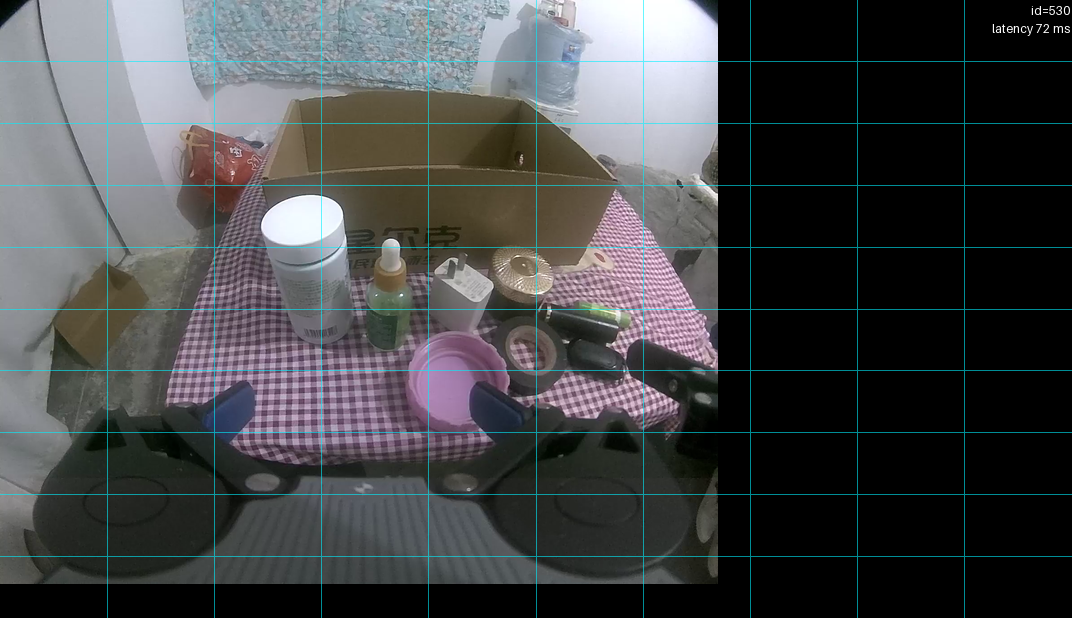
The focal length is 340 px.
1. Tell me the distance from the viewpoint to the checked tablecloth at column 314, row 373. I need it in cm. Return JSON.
{"estimate_cm": 26.8}
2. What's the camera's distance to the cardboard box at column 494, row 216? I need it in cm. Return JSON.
{"estimate_cm": 26.8}
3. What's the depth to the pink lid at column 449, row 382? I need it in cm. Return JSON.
{"estimate_cm": 25.4}
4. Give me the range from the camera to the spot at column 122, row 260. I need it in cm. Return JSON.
{"estimate_cm": 104.8}
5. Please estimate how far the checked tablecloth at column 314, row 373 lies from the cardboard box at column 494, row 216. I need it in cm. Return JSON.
{"estimate_cm": 20.1}
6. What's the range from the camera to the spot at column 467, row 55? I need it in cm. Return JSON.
{"estimate_cm": 112.2}
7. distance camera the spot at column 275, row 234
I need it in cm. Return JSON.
{"estimate_cm": 20.8}
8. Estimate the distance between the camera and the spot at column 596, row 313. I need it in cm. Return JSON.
{"estimate_cm": 27.2}
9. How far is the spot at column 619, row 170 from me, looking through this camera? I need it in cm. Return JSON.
{"estimate_cm": 149.5}
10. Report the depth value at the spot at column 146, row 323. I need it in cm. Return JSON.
{"estimate_cm": 85.7}
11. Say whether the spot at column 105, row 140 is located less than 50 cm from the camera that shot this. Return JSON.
{"estimate": false}
